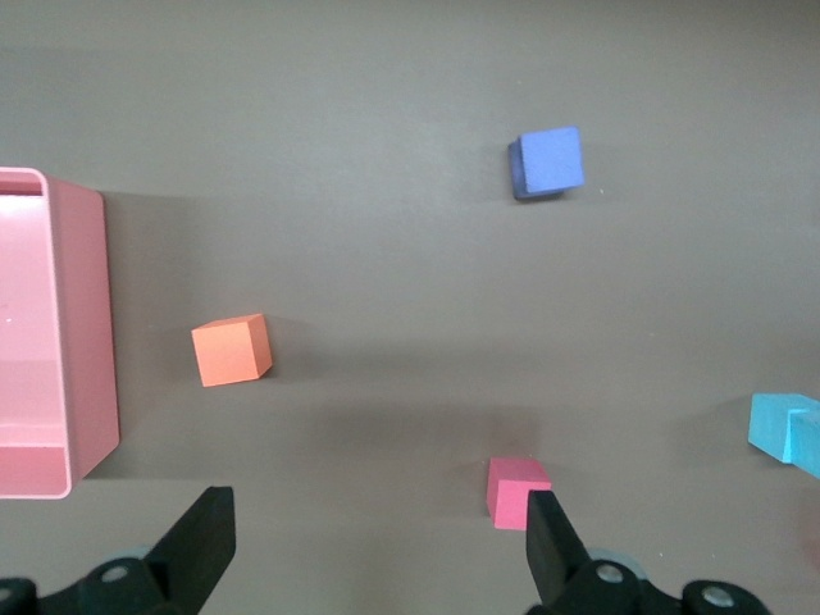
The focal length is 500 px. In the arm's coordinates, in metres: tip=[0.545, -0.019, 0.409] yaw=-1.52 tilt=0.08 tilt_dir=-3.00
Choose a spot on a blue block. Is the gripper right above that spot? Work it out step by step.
Blue block: pixel (545, 159)
Where the gripper would land: (402, 307)
Offset right in the picture ≈ 0.148 m
Offset up in the picture ≈ 0.156 m
Picture right, in the arm's axes = (cos(yaw), sin(yaw)) = (cos(-1.52), sin(-1.52)) = (0.051, -0.999)
Picture up, in the arm's axes = (-sin(yaw), cos(yaw)) = (0.999, 0.051)
Move = offset right · picture right + offset up · picture up = 0.148 · (0.051, -0.999) + 0.156 · (0.999, 0.051) = (0.163, -0.140) m
Goal = tip + move = (0.545, -0.019) + (0.163, -0.140) = (0.708, -0.159) m
Distance to move = √(0.163² + (-0.140)²) = 0.215 m
Lined up (within 0.02 m)? 0.215 ≥ 0.02, so no
